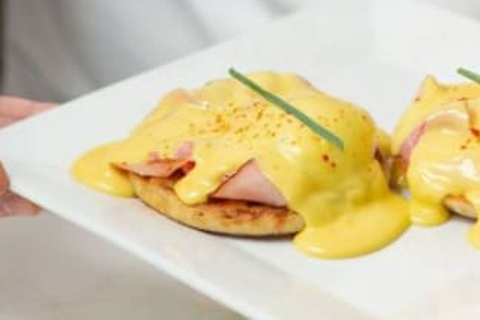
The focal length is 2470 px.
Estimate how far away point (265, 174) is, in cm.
85.2
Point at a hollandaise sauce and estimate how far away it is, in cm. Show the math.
Pixel: (279, 156)
Opposite edges: (86, 153), (406, 203)
Span in the image = √((406 − 86)² + (203 − 153)²) = 324 px
True span ≈ 11.3 cm
Depth = focal length × true span ÷ span in the image = 2470 × 11.3 ÷ 324 = 86.1 cm
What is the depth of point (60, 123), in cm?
89.9
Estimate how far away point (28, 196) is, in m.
0.84
